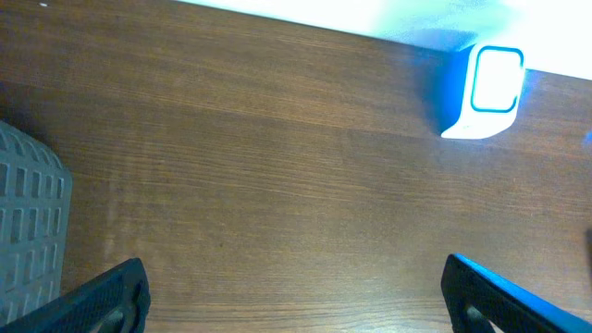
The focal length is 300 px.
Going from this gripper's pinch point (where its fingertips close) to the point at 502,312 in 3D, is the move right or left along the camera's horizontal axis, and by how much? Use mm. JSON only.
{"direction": "right", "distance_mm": 49}

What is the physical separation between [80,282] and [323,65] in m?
0.42

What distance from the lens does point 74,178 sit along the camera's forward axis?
0.36 meters

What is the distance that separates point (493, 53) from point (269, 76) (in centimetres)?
30.1

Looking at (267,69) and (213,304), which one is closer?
(213,304)

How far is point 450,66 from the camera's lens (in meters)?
0.45

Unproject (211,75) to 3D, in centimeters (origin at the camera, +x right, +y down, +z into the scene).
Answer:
(-11.7, -12.5, 40.9)

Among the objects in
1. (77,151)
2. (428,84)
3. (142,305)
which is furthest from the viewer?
(428,84)

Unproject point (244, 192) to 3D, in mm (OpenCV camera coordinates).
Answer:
(-69, 34, 396)

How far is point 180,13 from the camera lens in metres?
0.41

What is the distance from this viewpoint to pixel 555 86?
52.1cm

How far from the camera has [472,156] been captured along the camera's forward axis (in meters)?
0.47

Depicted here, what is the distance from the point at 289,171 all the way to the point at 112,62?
270mm

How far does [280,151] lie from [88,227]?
25.2 centimetres

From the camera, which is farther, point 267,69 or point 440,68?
point 440,68

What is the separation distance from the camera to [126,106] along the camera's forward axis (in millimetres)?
382

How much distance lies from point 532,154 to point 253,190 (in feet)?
1.51

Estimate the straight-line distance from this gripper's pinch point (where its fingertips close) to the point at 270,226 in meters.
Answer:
0.31

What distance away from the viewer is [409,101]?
18.16 inches

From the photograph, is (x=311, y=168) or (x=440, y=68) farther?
(x=440, y=68)

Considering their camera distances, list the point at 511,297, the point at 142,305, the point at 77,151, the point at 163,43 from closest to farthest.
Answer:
the point at 511,297 → the point at 142,305 → the point at 77,151 → the point at 163,43

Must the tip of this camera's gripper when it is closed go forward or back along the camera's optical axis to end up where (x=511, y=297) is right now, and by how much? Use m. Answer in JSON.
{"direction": "back", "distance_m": 0.028}

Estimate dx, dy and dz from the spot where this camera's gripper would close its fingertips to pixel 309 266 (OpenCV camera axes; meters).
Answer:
(0.017, 0.098, 0.303)

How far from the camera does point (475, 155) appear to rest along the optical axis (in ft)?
1.54

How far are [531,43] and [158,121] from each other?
55.2cm

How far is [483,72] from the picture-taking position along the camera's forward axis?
0.40 meters

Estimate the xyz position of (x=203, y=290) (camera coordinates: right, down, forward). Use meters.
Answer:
(-0.117, 0.153, 0.370)
